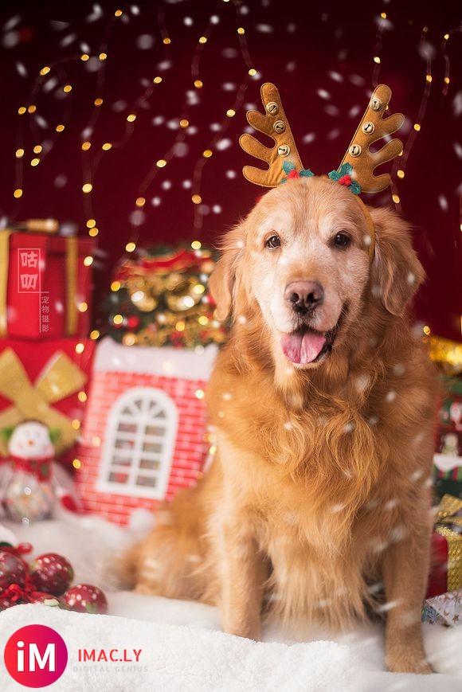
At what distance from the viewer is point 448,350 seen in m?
1.59

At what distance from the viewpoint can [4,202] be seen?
1724mm

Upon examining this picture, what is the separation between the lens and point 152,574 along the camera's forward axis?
1.49m

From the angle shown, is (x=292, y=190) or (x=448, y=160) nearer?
(x=292, y=190)

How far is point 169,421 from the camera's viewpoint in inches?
68.8

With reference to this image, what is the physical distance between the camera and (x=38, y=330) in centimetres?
165

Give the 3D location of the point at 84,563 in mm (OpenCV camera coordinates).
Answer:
(-363, 537, 1532)

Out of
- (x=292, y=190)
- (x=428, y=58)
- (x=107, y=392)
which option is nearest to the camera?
(x=292, y=190)

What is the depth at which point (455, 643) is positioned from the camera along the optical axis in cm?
119

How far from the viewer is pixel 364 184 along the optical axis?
3.99 ft

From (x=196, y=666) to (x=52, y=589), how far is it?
0.43 meters

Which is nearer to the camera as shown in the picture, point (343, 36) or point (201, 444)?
point (343, 36)

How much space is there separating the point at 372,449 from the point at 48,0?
1290mm

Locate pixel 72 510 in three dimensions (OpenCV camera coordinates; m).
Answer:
(-0.44, 0.46, 1.74)

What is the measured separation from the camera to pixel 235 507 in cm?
124

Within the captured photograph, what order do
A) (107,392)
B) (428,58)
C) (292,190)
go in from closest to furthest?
1. (292,190)
2. (428,58)
3. (107,392)

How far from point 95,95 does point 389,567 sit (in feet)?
4.30

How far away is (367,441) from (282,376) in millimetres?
203

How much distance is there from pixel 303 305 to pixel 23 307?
85 centimetres

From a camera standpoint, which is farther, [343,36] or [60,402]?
[60,402]

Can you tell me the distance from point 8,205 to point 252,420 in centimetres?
100

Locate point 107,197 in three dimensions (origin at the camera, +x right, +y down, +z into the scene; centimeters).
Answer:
(-34, -40, 168)

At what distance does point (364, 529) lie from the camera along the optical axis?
1204mm
